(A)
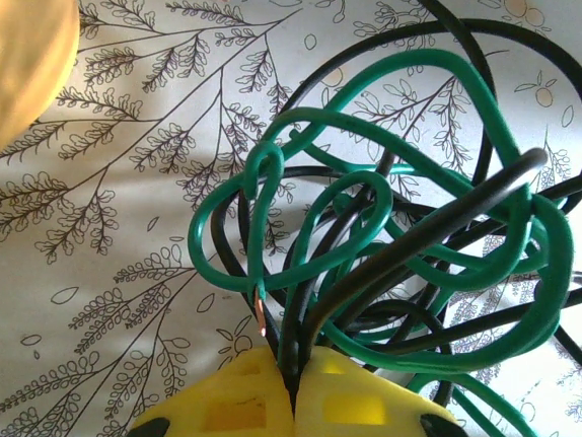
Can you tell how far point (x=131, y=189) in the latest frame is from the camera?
4.5 inches.

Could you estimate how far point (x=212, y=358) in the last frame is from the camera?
4.2 inches from the camera.

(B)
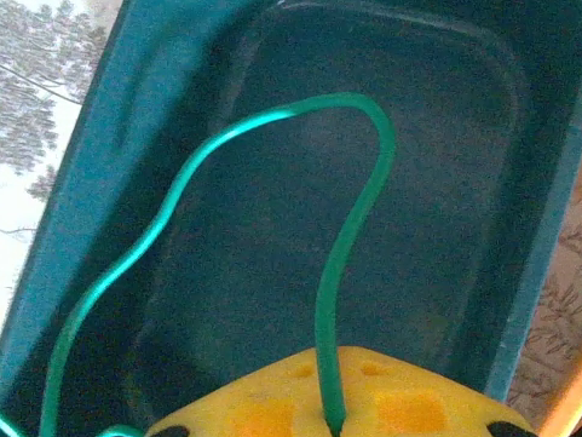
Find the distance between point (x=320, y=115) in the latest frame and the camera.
Around 8.3 inches.

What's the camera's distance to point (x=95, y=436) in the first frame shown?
The camera is 3.8 inches from point (x=95, y=436) in the first frame shown.

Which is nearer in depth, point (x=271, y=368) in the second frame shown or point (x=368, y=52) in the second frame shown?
Point (x=271, y=368) in the second frame shown is closest.

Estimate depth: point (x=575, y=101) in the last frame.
Roughly 4.6 inches.

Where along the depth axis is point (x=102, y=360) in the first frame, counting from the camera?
Close to 4.0 inches.

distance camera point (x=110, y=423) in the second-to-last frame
Somewhere near 3.9 inches.

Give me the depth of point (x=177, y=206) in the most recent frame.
Approximately 8.9 inches.

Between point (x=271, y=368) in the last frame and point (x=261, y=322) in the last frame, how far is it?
About 5.2 inches, straight-line.

